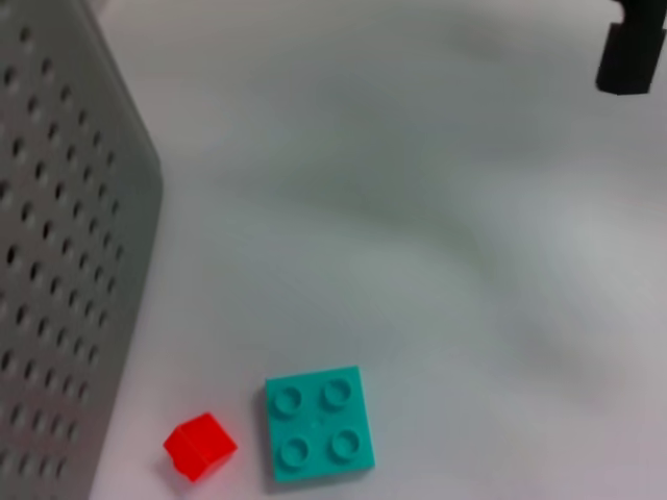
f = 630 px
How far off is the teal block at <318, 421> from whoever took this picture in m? 0.199
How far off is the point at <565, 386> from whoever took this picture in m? 0.209
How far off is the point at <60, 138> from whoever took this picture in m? 0.149
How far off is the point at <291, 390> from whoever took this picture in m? 0.202
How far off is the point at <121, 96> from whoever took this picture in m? 0.182
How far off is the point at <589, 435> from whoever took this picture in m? 0.204
